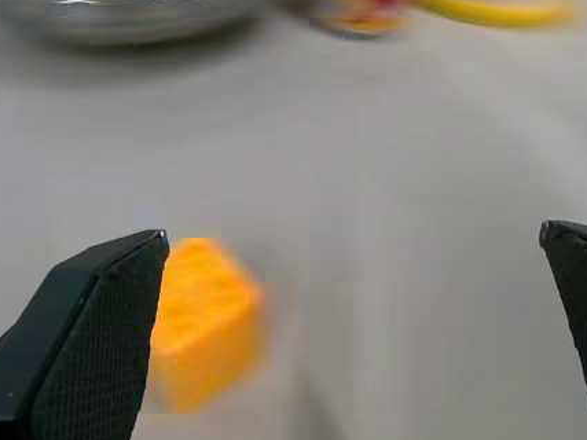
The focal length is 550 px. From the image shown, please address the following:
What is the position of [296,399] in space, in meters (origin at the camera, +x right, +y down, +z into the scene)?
(0.001, 0.056, 0.168)

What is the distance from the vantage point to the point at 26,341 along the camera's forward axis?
65 mm

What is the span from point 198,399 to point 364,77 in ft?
0.74

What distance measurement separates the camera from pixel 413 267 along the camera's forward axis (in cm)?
21.1

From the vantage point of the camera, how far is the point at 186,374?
0.15 m

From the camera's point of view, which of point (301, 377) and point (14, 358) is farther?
point (301, 377)

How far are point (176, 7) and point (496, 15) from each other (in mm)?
230

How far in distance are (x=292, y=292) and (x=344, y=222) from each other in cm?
4.4

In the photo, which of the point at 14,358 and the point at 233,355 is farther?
the point at 233,355

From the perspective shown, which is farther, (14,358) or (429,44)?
(429,44)

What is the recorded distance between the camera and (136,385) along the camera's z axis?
0.275 ft

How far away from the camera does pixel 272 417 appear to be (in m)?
0.16

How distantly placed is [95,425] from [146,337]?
22 millimetres

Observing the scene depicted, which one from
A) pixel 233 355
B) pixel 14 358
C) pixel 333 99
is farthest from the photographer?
pixel 333 99

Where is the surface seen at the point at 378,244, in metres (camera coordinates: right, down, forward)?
(0.035, 0.010, 0.219)

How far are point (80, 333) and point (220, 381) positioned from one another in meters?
0.10

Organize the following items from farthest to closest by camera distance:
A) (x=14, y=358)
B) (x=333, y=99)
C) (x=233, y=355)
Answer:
(x=333, y=99), (x=233, y=355), (x=14, y=358)

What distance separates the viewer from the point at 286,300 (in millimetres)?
197

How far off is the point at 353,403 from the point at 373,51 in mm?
248

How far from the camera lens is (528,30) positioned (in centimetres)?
38.7

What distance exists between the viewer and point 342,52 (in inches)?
13.62

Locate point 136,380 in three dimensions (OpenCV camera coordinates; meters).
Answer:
(-0.024, 0.025, 0.084)

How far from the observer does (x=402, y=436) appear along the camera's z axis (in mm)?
160
